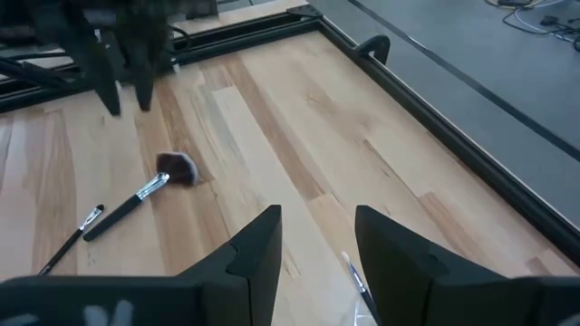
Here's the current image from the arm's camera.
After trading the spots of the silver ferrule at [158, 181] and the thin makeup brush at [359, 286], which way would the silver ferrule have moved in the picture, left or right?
Right.

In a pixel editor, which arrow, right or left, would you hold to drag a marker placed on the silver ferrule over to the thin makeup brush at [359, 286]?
Right.

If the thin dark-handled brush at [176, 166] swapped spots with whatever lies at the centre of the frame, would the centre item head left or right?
Left.

